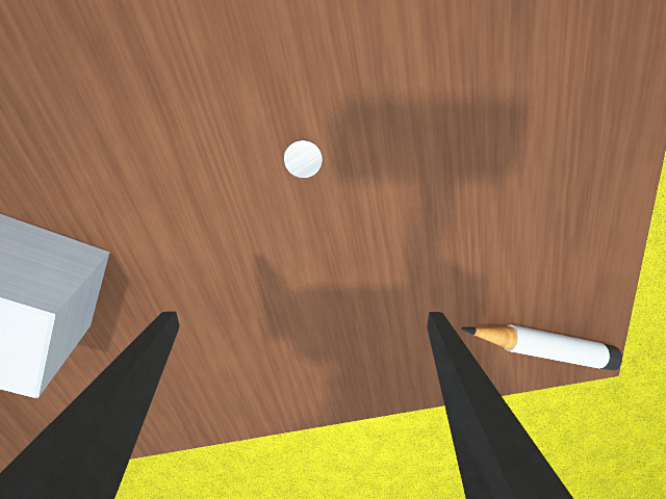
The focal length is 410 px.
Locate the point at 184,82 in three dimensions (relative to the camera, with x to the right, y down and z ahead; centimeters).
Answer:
(-6.5, -7.3, 17.9)

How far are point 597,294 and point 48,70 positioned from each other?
12.20 inches

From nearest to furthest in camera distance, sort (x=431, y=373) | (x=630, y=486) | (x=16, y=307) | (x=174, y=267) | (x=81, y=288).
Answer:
(x=16, y=307) < (x=81, y=288) < (x=174, y=267) < (x=431, y=373) < (x=630, y=486)

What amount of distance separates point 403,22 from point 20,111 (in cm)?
17.3

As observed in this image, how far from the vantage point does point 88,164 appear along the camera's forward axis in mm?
196

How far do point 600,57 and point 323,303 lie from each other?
0.596 ft

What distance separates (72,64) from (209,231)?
0.09 m

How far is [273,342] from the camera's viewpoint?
256mm

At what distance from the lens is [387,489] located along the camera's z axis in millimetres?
1769

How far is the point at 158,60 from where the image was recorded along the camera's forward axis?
175 millimetres

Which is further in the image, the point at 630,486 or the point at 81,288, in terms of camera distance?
the point at 630,486

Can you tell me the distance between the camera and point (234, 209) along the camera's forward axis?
0.21 m

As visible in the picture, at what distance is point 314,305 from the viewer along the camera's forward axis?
0.24 metres

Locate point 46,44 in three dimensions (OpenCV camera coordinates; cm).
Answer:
(-11.9, -8.6, 17.0)

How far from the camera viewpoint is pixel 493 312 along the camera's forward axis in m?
0.25

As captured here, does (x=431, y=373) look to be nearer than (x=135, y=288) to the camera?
No

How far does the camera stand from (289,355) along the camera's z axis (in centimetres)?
26.1
